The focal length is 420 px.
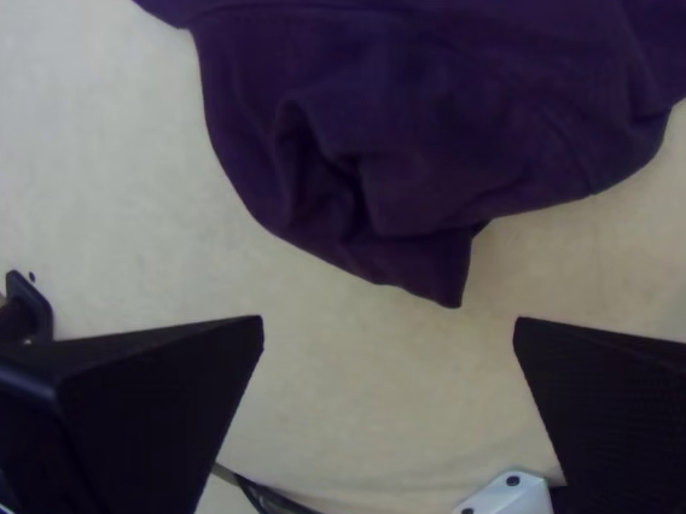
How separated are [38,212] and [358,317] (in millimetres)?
185

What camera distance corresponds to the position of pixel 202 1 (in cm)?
12.5

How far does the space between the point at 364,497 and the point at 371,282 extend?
14.9cm

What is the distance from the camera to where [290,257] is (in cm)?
16.1

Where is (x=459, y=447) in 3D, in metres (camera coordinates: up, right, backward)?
(-0.097, 0.056, -0.188)

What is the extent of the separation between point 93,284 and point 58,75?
108 millimetres

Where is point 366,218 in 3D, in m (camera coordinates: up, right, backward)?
(0.013, 0.008, -0.143)

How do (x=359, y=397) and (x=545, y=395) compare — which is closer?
(x=545, y=395)

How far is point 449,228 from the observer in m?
0.138

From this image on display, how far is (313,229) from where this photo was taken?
0.482 ft

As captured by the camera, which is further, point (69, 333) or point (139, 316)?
point (69, 333)

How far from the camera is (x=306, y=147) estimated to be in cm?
13.7

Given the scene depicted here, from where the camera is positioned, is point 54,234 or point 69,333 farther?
point 69,333

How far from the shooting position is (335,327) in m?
0.171

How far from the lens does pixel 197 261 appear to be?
0.563 ft

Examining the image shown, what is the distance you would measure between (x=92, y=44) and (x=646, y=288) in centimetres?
26.2

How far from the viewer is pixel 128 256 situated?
180 millimetres
